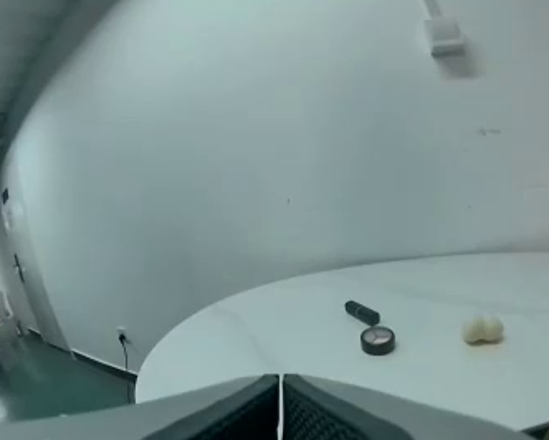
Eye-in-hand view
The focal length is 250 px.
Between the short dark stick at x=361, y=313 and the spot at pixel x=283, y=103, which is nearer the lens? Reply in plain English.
The short dark stick at x=361, y=313 sits closer.
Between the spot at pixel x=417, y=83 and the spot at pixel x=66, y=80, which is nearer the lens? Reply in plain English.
The spot at pixel x=417, y=83 sits closer.
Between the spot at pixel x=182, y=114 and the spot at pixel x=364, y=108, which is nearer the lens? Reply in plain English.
The spot at pixel x=364, y=108 sits closer.
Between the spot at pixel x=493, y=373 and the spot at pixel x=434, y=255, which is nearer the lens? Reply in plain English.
The spot at pixel x=493, y=373 sits closer.
